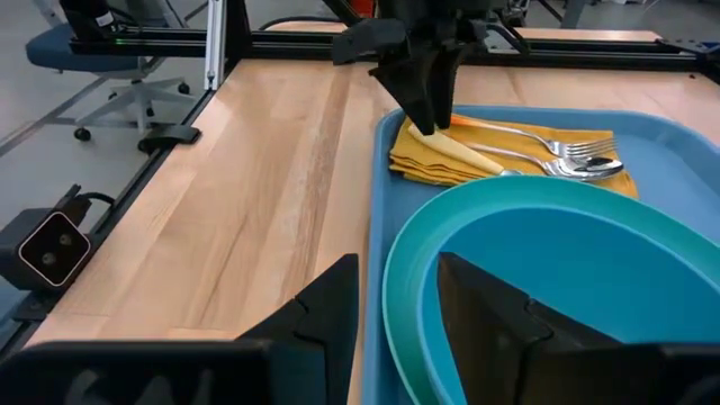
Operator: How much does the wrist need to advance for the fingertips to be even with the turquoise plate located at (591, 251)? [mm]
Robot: 120mm
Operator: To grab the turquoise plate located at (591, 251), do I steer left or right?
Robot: right
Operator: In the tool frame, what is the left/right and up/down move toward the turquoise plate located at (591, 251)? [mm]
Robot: right: 142mm, down: 58mm
